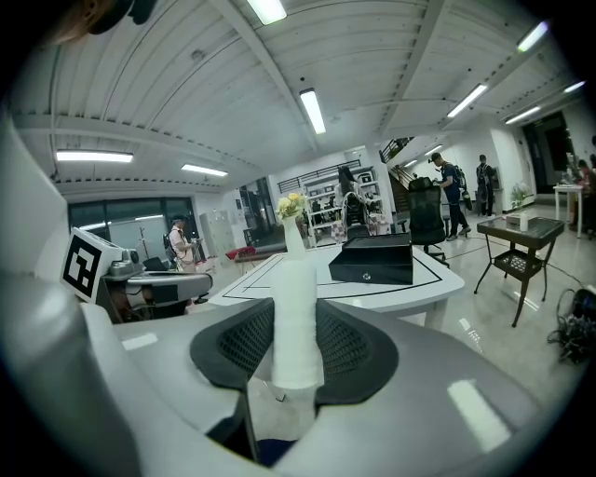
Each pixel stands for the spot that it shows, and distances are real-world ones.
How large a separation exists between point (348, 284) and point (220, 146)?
136.99 inches

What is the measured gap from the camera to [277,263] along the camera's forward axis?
2.581 feet

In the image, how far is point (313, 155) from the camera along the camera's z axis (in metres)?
3.967

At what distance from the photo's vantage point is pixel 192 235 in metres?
4.075

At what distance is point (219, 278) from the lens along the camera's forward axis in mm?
3397

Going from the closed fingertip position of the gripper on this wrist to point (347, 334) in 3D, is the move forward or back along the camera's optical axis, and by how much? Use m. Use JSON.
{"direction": "back", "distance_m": 0.037}

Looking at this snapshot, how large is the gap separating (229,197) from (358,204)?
5125 millimetres

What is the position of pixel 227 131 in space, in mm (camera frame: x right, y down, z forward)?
(-1317, -1932, 2150)

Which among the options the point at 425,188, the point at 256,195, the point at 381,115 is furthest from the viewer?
the point at 256,195

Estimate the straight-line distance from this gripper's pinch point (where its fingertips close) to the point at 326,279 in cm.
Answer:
38.1

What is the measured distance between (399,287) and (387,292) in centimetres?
3.5

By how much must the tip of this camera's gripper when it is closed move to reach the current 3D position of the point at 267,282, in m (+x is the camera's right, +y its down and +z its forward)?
(-0.112, 0.143, 0.435)

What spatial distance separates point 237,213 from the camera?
5.426m

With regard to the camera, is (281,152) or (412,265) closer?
(412,265)

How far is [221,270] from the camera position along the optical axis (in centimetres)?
399.1

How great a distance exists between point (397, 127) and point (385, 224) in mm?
3302

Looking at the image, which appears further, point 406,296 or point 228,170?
point 228,170

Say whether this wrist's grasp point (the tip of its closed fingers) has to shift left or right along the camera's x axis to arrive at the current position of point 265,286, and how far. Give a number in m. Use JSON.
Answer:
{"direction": "left", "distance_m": 0.114}

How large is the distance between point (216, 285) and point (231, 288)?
3.032m

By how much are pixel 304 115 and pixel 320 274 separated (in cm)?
276.7

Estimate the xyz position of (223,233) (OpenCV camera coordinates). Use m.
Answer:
(-2.495, -0.022, 4.458)

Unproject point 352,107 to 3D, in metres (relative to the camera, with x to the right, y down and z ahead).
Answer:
(1.080, -2.484, 2.099)

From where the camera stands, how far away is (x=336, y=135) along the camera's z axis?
10.628 feet

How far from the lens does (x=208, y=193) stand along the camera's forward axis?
4.495 meters

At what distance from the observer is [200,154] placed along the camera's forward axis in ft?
7.580

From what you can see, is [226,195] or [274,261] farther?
[226,195]

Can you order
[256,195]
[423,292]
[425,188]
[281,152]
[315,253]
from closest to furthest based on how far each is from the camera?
1. [423,292]
2. [315,253]
3. [425,188]
4. [281,152]
5. [256,195]
